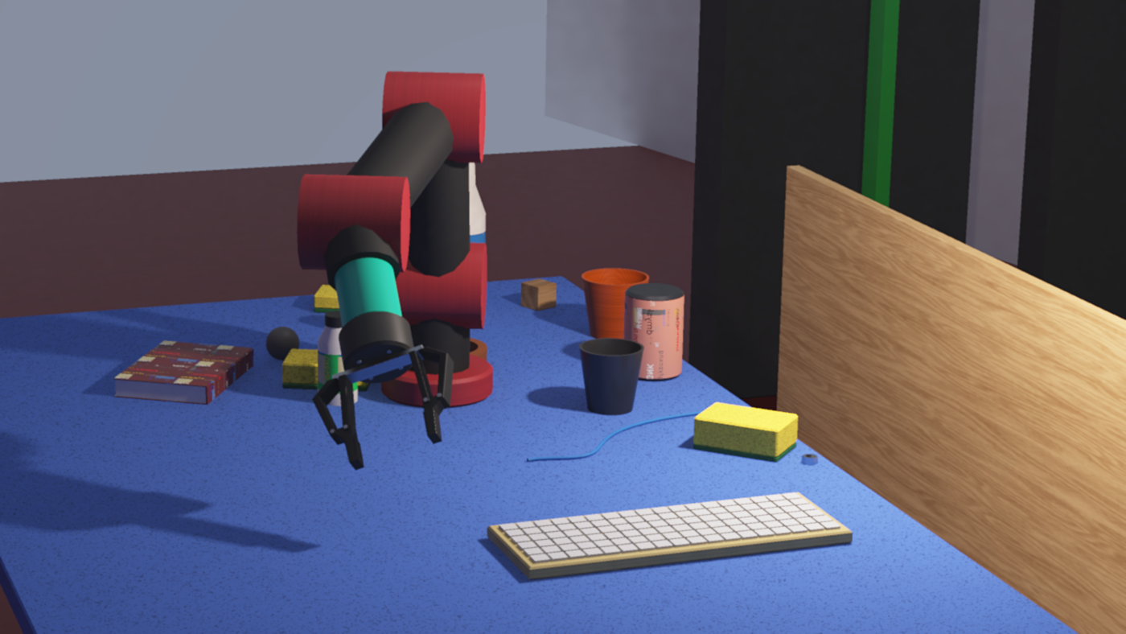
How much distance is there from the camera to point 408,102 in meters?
3.076

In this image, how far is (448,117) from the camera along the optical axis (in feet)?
10.086

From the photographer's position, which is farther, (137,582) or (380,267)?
(380,267)

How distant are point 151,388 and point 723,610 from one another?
0.924 meters

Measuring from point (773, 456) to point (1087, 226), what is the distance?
1.714 metres

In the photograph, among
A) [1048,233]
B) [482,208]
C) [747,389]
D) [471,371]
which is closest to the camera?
[471,371]

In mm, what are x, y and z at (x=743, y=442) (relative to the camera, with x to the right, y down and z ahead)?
(206, 143, 3052)

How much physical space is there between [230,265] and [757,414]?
3.824 meters

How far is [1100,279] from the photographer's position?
462.8 centimetres

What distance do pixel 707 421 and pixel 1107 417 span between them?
484 millimetres

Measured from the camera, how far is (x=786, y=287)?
3.970m

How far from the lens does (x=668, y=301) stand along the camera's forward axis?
331.3cm

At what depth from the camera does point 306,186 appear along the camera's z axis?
9.537 feet

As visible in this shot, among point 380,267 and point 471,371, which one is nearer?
point 380,267

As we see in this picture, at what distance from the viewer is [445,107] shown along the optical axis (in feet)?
10.085

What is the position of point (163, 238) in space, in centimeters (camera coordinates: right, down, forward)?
(-104.6, -20.5, 700.6)

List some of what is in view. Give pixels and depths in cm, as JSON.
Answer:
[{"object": "sponge", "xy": [745, 432], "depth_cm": 304.8}]

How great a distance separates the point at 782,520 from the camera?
2808mm
